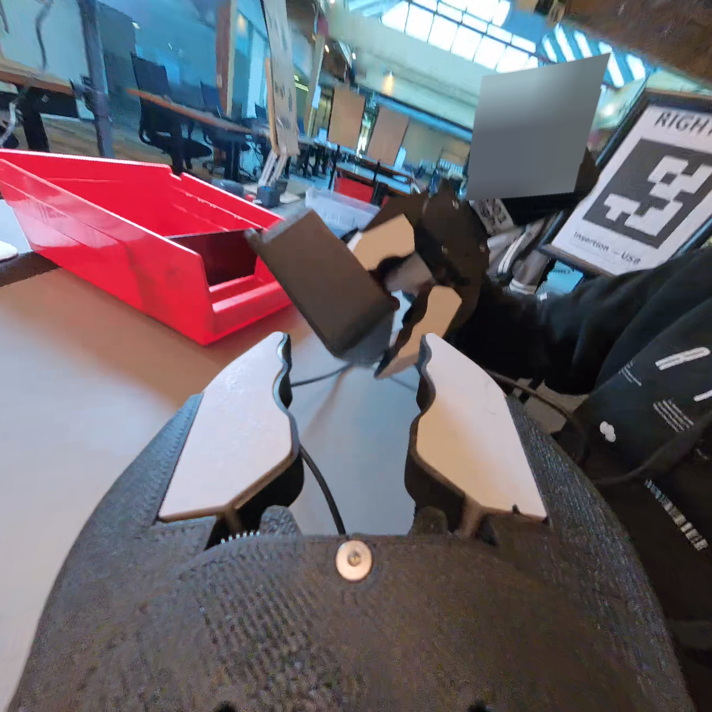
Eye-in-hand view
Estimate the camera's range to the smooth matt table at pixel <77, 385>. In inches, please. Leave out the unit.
9.3
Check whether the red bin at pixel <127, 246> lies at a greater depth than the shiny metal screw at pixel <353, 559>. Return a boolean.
true
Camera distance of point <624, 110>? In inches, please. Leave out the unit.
163.1
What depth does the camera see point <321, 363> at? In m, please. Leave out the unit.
0.356
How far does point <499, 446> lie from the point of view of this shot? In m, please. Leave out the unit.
0.075
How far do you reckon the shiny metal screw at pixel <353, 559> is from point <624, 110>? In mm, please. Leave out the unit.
6512
